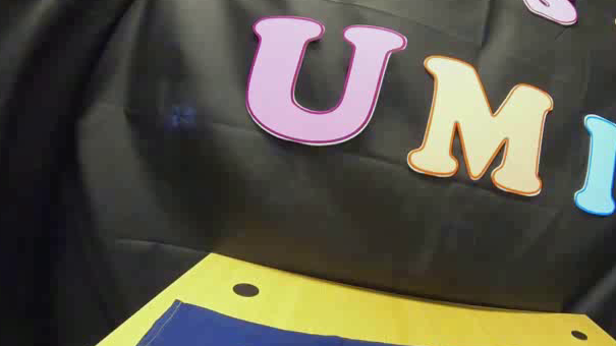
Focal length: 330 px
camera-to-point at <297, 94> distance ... 636 millimeters
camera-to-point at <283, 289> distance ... 581 millimeters
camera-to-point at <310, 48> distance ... 623 millimeters
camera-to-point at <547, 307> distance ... 578 millimeters
